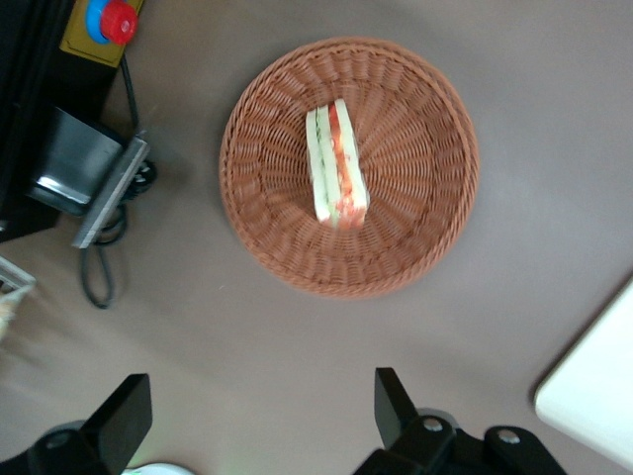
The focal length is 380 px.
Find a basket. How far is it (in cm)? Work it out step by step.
Pixel: (260, 234)
Edges: (220, 167), (479, 167)
Size in the image = 479 - 220 = 259 px
Actual size ~ 29.4 cm
Distance from the camera = focal length * actual size / size in the image = 380 * 29.4 / 259 = 43.1 cm
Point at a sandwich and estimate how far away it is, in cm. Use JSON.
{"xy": [336, 163], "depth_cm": 39.5}
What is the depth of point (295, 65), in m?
0.412
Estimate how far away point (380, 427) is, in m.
0.139
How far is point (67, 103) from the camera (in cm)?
41.5
